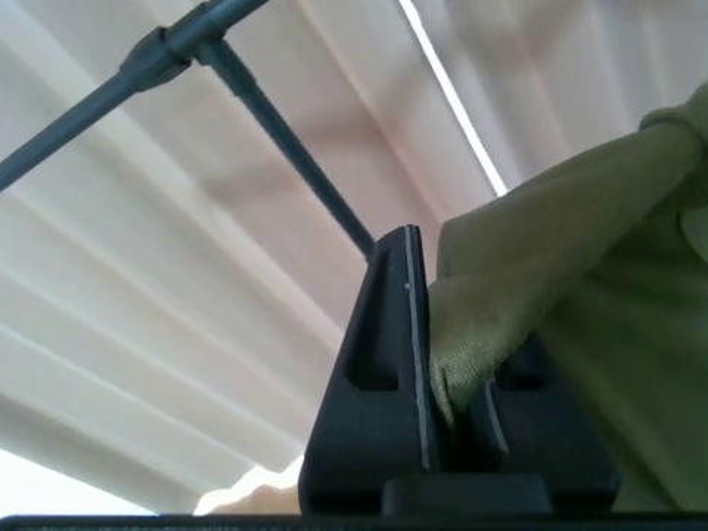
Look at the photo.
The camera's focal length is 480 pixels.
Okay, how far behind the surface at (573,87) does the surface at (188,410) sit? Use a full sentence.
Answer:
Measured from the camera, the surface at (188,410) sits behind the surface at (573,87) by 0.513m.
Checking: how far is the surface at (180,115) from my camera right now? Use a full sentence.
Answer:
The range from the camera to the surface at (180,115) is 0.605m.
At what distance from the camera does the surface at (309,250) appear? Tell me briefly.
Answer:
The surface at (309,250) appears at a camera distance of 0.750m.
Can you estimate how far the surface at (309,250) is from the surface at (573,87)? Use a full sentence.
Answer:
The distance separating the surface at (573,87) and the surface at (309,250) is roughly 0.431m.
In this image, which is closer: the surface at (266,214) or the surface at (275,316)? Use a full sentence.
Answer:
Looking at the surface at (266,214) and the surface at (275,316), the camera sits closer to the surface at (266,214).
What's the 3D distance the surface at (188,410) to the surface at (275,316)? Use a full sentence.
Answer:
The real-world distance between the surface at (188,410) and the surface at (275,316) is approximately 0.401m.
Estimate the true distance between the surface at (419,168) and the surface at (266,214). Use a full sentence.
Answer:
The surface at (266,214) lies at a distance from the surface at (419,168) of about 0.229m.
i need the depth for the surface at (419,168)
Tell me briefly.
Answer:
The surface at (419,168) is at a depth of 0.647m.
